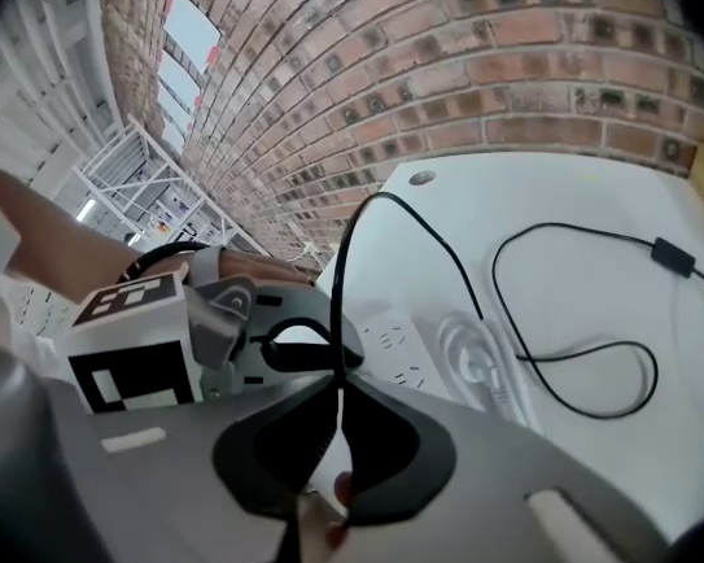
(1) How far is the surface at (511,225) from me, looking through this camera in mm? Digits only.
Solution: 213
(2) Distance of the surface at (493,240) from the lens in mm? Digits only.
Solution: 216
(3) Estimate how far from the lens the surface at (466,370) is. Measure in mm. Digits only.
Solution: 133
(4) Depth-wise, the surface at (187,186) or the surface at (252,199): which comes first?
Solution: surface at (252,199)
